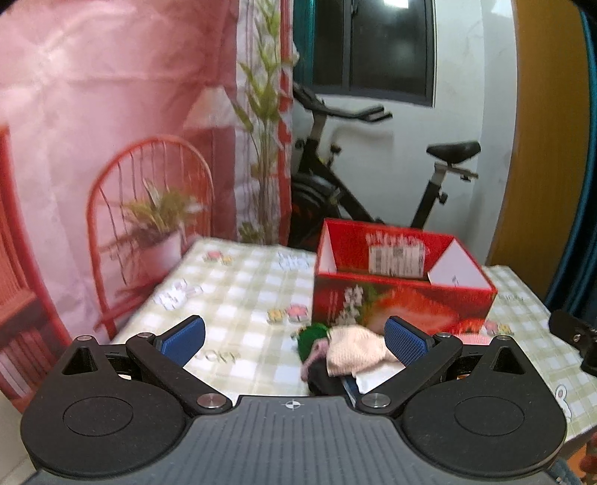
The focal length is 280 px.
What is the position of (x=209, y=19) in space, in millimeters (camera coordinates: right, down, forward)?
(-232, -633, 532)

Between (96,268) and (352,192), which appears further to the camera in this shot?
(352,192)

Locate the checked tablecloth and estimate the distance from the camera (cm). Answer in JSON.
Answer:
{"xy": [238, 297], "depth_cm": 55.2}

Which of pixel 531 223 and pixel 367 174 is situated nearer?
pixel 531 223

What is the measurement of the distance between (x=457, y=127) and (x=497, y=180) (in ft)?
1.393

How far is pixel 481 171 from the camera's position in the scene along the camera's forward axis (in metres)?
1.118

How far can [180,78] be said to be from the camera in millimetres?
539

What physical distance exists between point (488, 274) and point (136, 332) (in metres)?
0.895

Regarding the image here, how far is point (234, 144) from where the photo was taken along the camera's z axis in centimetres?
82.0

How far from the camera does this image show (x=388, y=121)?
1.303m

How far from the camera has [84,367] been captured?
7.4 centimetres

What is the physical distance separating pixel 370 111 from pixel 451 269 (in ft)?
2.172

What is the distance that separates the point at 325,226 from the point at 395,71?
1.312 meters

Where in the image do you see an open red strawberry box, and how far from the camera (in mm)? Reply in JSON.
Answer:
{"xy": [398, 291], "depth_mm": 392}

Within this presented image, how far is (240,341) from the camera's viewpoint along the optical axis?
1.465 ft

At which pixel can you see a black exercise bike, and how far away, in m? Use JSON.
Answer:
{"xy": [335, 184], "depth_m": 1.283}

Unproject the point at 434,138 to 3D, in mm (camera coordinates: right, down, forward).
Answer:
(730, -596, 1240)

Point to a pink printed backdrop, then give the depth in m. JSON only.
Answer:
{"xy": [111, 131], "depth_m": 0.425}

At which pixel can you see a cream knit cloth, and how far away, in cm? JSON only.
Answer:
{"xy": [355, 351], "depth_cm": 31.8}

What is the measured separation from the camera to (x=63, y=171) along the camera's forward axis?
354mm

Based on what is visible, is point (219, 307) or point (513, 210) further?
point (513, 210)

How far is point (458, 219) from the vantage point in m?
1.342
